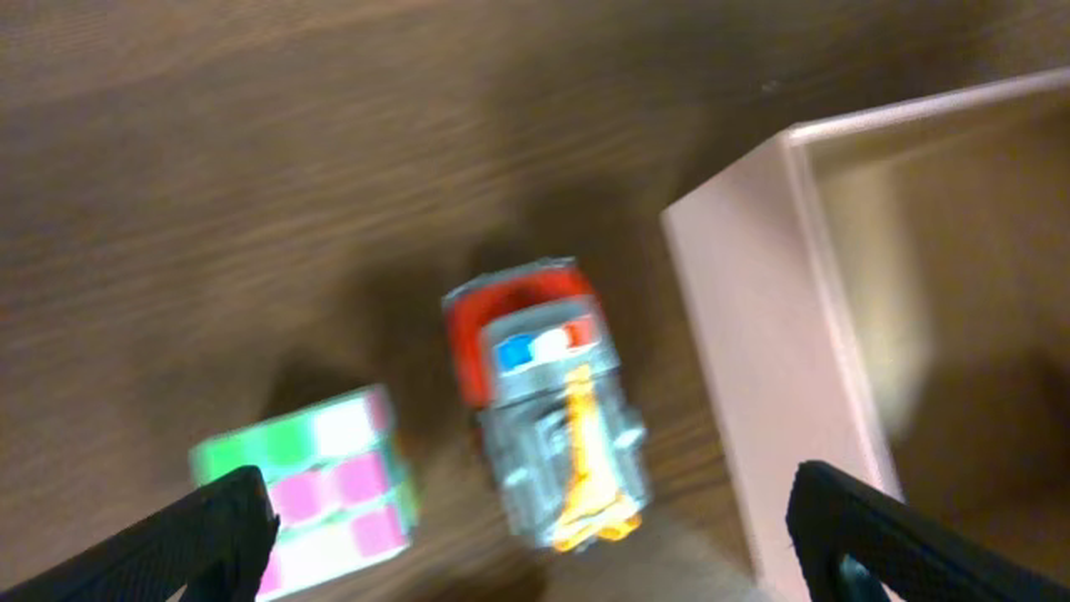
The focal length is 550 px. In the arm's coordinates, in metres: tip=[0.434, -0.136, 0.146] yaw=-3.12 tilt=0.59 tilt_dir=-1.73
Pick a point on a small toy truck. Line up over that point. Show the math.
Small toy truck: pixel (562, 433)
Going straight down, the gripper lands at: (502, 434)
Error right in the picture: about 0.019 m
Error up in the picture: about 0.001 m
Picture right, in the arm's axes = (cos(yaw), sin(yaw)) = (cos(-3.12), sin(-3.12)) = (-1.000, -0.022)
Picture up, in the arm's axes = (-sin(yaw), cos(yaw)) = (0.022, -1.000)
Move = error right * picture right + error up * picture up = 0.019 * (-1.000, -0.022) + 0.001 * (0.022, -1.000) = (-0.019, -0.001) m
New position = tip + move = (0.434, -0.136) + (-0.019, -0.001) = (0.415, -0.137) m
Distance to move = sqrt((-0.019)^2 + (-0.001)^2) = 0.019 m
Lined up already (within 0.02 m)? 0.019 < 0.02, so yes
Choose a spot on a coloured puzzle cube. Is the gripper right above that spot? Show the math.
Coloured puzzle cube: pixel (321, 450)
Going straight down, the gripper lands at: (502, 434)
Error right in the picture: about -0.061 m
Error up in the picture: about -0.007 m
Picture right, in the arm's axes = (cos(yaw), sin(yaw)) = (cos(-3.12), sin(-3.12)) = (-1.000, -0.022)
Picture up, in the arm's axes = (-sin(yaw), cos(yaw)) = (0.022, -1.000)
Move = error right * picture right + error up * picture up = -0.061 * (-1.000, -0.022) + (-0.007) * (0.022, -1.000) = (0.061, 0.008) m
New position = tip + move = (0.434, -0.136) + (0.061, 0.008) = (0.495, -0.128) m
Distance to move = sqrt(0.061^2 + 0.008^2) = 0.062 m
Lined up (within 0.02 m)? 0.062 >= 0.02, so no
